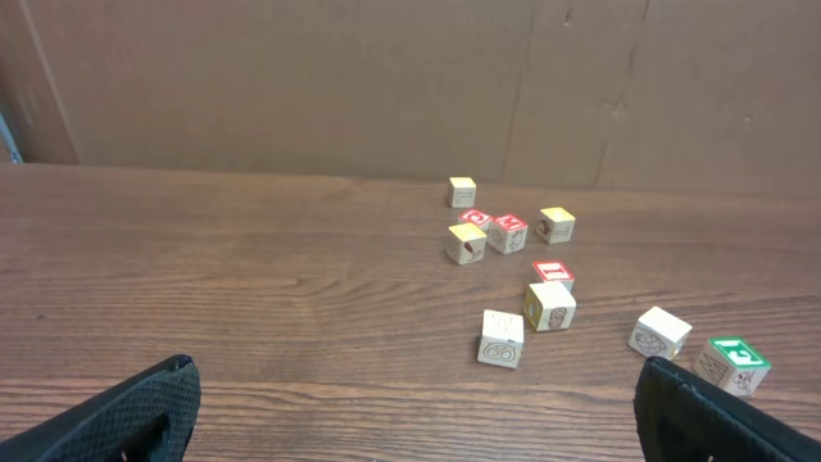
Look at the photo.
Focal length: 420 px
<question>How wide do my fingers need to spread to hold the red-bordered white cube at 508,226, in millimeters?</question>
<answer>39 millimetres</answer>
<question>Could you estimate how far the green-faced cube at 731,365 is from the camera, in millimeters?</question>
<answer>295 millimetres</answer>
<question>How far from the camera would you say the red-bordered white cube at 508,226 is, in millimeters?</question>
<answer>447 millimetres</answer>
